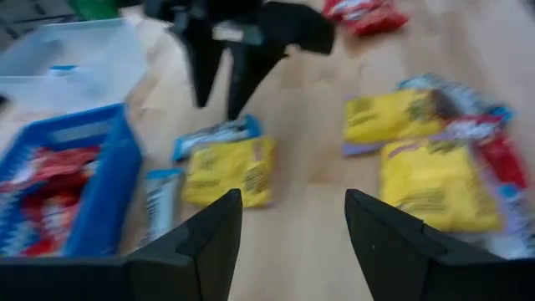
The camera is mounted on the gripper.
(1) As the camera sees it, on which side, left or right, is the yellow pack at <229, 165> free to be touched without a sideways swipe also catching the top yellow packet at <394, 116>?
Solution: Left.
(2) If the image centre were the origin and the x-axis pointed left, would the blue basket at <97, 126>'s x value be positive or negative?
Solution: Positive.
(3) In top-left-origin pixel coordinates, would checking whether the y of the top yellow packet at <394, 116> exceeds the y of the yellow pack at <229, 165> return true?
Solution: No.
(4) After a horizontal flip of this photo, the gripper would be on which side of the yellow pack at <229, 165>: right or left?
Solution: Left.
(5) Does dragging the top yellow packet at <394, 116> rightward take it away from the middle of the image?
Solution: Yes.
